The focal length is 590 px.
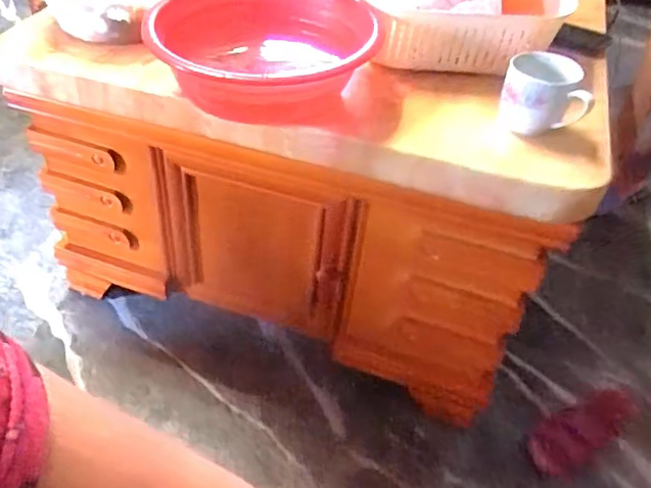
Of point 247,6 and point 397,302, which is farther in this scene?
point 397,302

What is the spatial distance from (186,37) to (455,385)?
0.70 metres

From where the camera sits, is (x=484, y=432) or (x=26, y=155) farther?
(x=26, y=155)

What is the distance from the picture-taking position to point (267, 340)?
1.22 m

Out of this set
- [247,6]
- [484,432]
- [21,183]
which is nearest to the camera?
[247,6]

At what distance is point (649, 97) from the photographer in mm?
1937

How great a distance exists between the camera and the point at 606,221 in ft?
5.97

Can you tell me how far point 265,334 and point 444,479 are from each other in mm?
413

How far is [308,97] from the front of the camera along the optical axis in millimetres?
714

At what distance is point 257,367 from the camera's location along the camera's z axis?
1.24 m

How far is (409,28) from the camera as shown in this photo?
0.83 meters

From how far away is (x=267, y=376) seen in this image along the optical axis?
123.2 centimetres

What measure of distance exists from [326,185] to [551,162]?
0.937 ft

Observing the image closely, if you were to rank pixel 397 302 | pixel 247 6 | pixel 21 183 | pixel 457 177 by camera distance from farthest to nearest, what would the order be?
1. pixel 21 183
2. pixel 397 302
3. pixel 247 6
4. pixel 457 177

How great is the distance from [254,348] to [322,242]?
0.34m

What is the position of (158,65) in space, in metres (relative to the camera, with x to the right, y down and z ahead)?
(-0.254, -0.273, 0.869)

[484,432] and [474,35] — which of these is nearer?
[474,35]

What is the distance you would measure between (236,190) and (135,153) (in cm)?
17.6

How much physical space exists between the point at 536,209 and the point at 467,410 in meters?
0.44

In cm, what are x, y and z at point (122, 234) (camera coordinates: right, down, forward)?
(-39.1, -1.9, 109.9)

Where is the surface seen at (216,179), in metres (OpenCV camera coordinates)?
(-0.177, -0.105, 0.936)

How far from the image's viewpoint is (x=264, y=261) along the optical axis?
1.09 metres

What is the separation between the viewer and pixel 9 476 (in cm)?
19.5
